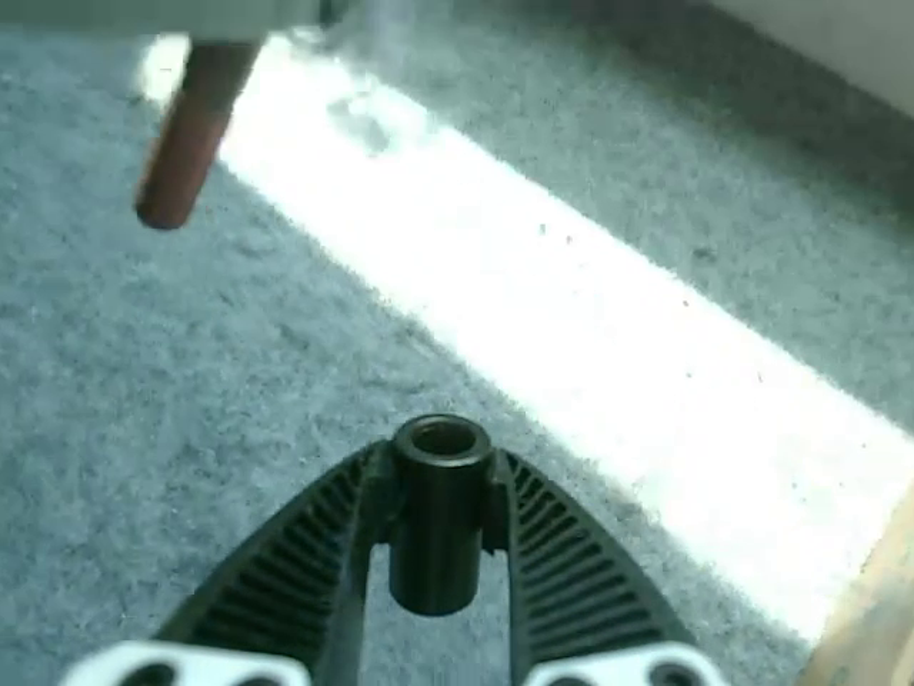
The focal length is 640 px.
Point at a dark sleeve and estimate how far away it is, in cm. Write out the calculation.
Location: (436, 508)
Edges: (443, 413), (449, 613)
Size in pixels = √((449 - 443)² + (613 - 413)²) = 200 px
Physical size ≈ 3.6 cm
Distance = focal length · physical size / size in pixels = 640 · 3.6 / 200 = 11.5 cm
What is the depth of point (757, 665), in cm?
20.8
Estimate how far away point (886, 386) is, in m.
0.27
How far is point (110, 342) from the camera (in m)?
0.24
